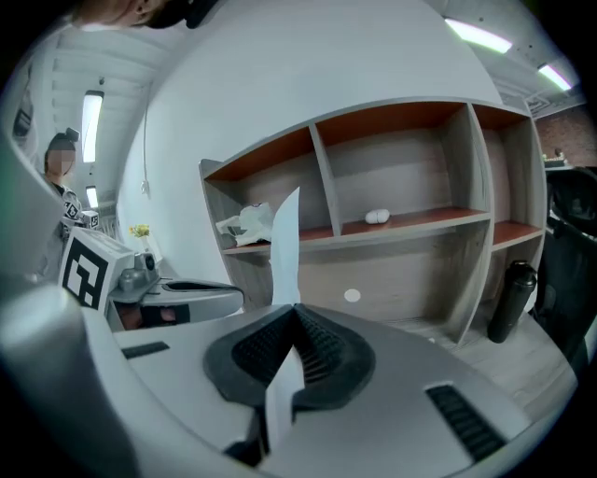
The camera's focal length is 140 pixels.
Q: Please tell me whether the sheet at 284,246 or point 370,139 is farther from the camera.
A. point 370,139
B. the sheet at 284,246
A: A
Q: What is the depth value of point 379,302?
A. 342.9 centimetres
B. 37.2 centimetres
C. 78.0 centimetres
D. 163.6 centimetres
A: B
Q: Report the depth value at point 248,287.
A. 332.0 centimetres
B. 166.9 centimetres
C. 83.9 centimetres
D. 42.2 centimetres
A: D
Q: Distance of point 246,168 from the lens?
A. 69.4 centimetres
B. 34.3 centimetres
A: B
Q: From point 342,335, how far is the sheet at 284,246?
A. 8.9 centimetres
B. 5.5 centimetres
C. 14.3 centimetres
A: A
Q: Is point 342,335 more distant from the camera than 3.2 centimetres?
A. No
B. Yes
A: B
